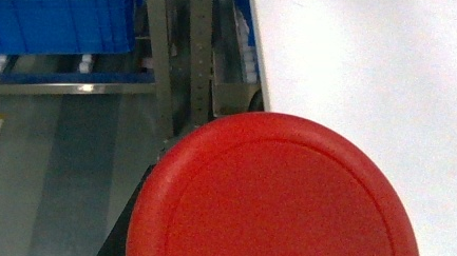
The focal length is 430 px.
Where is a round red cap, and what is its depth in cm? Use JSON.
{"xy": [272, 229], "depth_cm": 6.3}
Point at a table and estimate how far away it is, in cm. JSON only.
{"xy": [388, 65], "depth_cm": 43.5}
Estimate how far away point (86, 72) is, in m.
1.092
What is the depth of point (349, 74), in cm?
42.9
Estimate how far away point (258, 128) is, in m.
0.067
